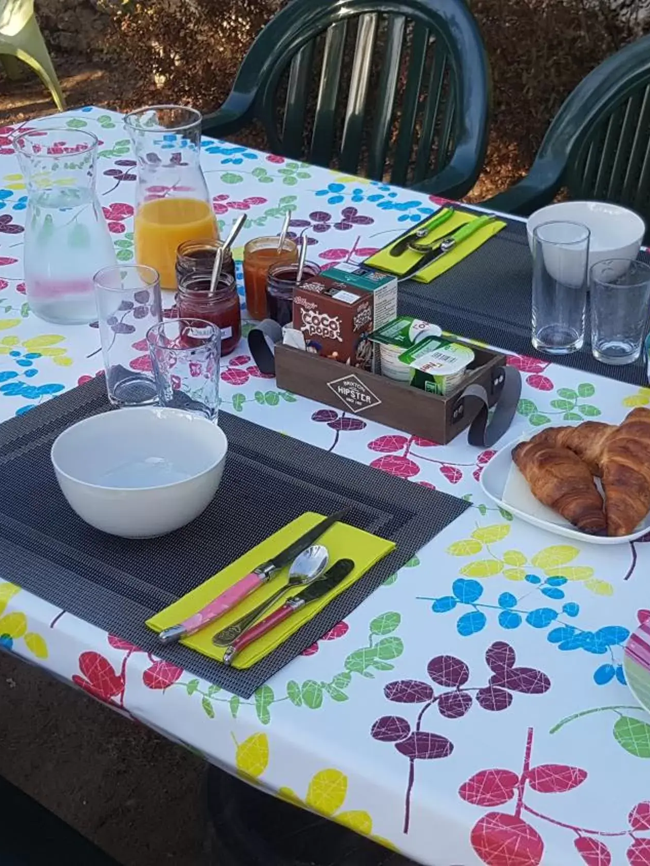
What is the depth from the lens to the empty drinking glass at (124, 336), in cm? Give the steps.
Edge pixels: (125, 264), (136, 406)
Real size across the line of sight ≈ 16.6 cm
Size in the image = √((136 - 125)² + (406 - 264)²) = 142 px
Focal length ≈ 1170 px
Depth = focal length × real size / size in the image = 1170 × 16.6 / 142 = 136.8 cm
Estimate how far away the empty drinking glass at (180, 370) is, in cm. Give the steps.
Edge pixels: (184, 318), (184, 410)
Real size across the line of sight ≈ 10.7 cm
Size in the image = 410 - 318 = 92 px
Depth = focal length × real size / size in the image = 1170 × 10.7 / 92 = 136.1 cm
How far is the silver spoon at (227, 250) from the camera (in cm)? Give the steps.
Edge pixels: (243, 214), (210, 292)
Real size across the line of sight ≈ 10.5 cm
Size in the image = √((243 - 210)² + (292 - 214)²) = 85 px
Depth = focal length × real size / size in the image = 1170 × 10.5 / 85 = 144.5 cm
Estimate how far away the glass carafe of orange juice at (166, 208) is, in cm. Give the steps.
Edge pixels: (161, 105), (175, 290)
Real size across the line of sight ≈ 25.1 cm
Size in the image = √((175 - 161)² + (290 - 105)²) = 186 px
Depth = focal length × real size / size in the image = 1170 × 25.1 / 186 = 157.9 cm
